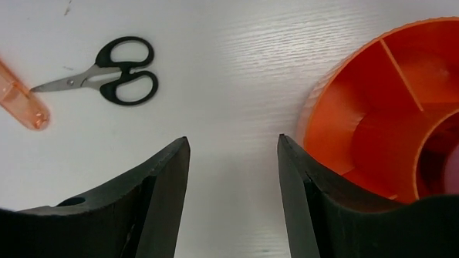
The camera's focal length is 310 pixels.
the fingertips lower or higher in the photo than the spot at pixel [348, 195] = higher
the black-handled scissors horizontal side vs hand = left
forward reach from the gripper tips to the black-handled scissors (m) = 0.110
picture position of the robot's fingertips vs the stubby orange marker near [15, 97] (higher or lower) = lower
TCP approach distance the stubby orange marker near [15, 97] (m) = 0.090
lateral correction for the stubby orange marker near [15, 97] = left
